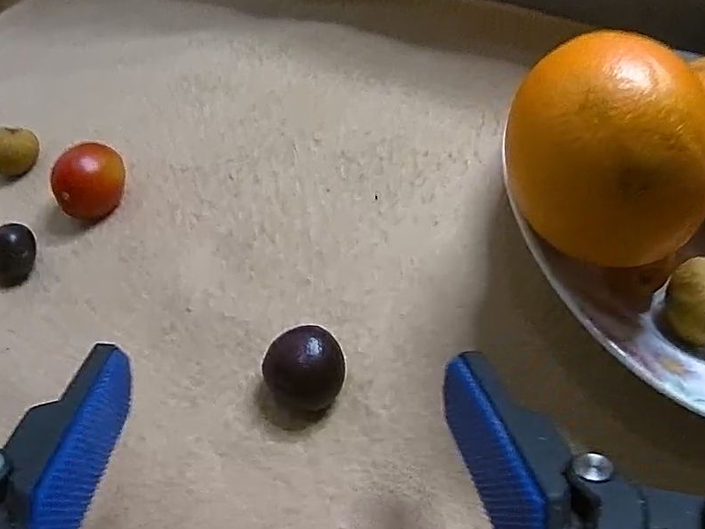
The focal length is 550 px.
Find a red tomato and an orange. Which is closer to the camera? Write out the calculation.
Red tomato: at (89, 174), depth ≈ 20.8 cm
Orange: at (614, 150), depth ≈ 10.2 cm
Depths: 10.2 < 20.8
Closer to the camera: orange
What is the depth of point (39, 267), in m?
0.205
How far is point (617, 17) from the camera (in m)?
0.217
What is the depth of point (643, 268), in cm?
14.1
